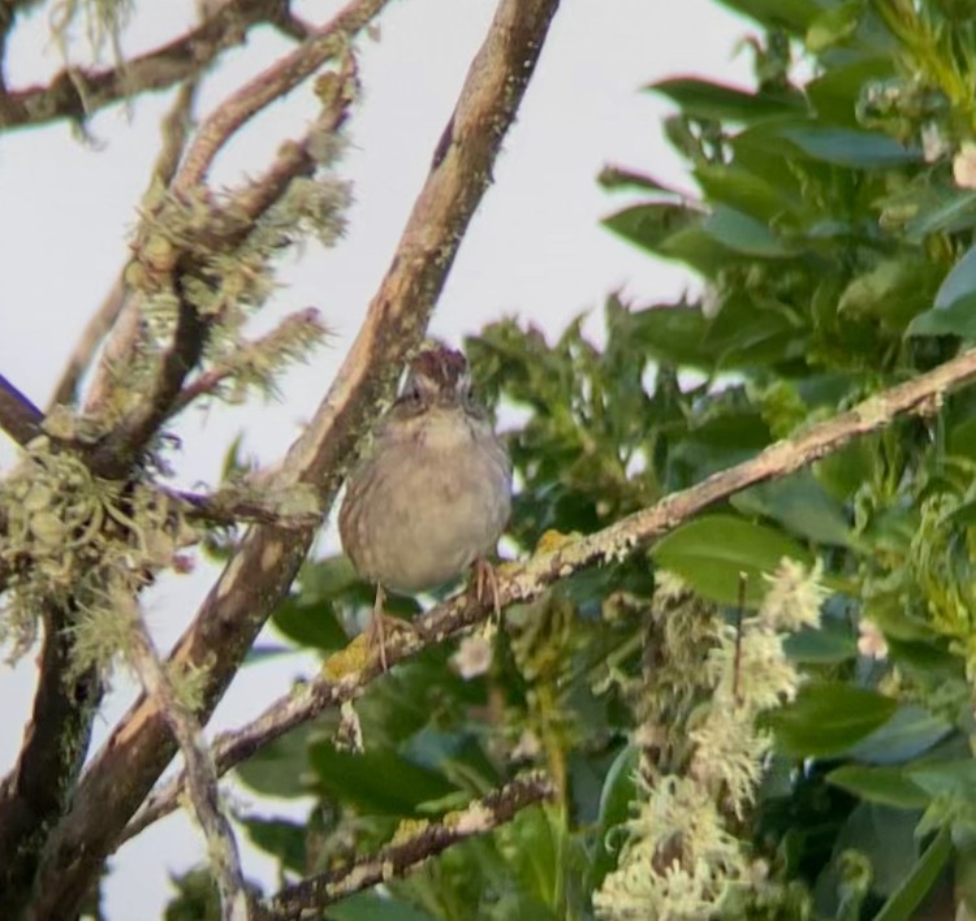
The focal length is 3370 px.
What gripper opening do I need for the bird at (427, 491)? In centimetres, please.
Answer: A grasp on the bird at (427, 491) requires a jaw opening of about 5.2 centimetres.
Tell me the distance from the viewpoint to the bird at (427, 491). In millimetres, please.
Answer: The bird at (427, 491) has a depth from the camera of 1117 millimetres.
